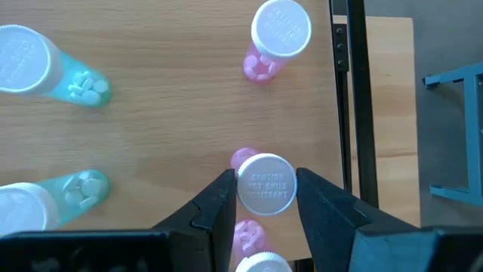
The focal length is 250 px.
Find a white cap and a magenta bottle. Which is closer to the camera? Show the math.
White cap: pixel (31, 63), depth ≈ 9.5 cm
Magenta bottle: pixel (249, 234), depth ≈ 16.5 cm
Compare the depths: 9.5 < 16.5
Answer: white cap
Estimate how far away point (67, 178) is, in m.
0.138
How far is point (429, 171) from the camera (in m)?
1.323
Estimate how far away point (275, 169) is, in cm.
10.7
